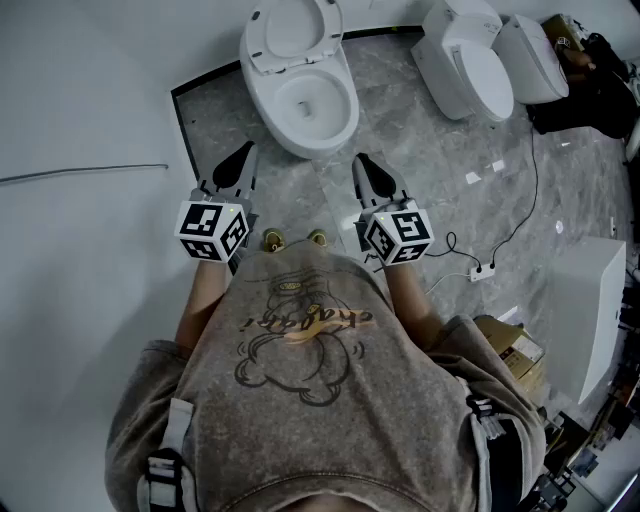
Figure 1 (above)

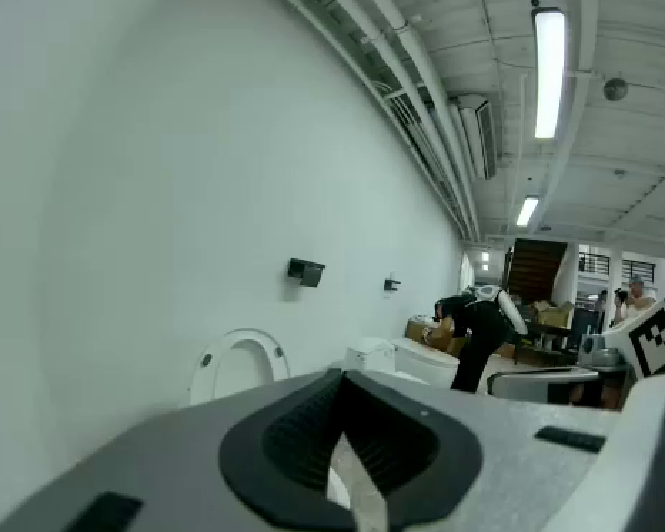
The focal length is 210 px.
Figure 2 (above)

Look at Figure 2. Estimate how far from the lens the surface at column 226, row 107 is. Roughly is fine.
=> 0.8m
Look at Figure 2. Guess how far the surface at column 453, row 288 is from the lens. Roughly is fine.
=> 4.7m
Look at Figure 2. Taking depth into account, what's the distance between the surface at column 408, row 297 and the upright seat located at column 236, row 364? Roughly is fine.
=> 2.2m
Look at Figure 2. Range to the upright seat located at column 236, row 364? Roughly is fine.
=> 0.7m
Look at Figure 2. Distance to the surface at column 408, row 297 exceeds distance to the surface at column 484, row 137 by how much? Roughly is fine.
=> 0.8m
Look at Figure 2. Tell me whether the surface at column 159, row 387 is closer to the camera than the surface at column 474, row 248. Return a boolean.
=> true
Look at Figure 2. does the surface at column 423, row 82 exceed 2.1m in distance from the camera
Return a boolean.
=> false
